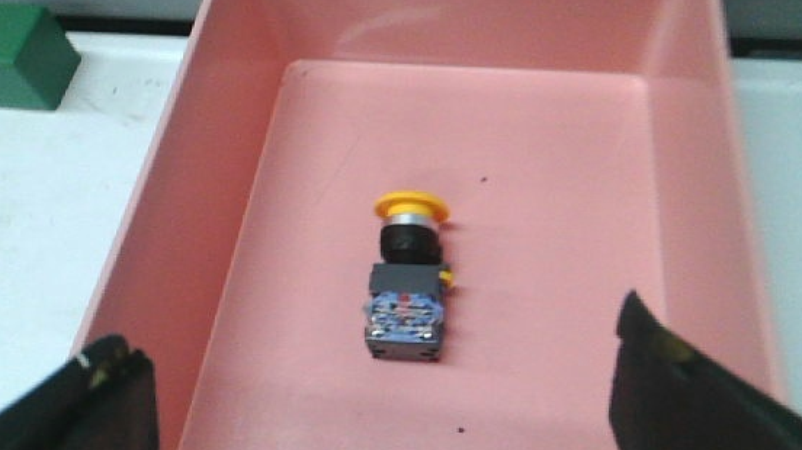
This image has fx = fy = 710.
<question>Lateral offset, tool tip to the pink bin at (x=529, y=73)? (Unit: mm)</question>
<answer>93 millimetres right.</answer>
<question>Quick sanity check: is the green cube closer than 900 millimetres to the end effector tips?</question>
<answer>Yes.</answer>
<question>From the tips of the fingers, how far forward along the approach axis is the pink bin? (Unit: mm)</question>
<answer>About 328 millimetres.</answer>
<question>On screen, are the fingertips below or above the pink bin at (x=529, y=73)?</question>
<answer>Below.</answer>
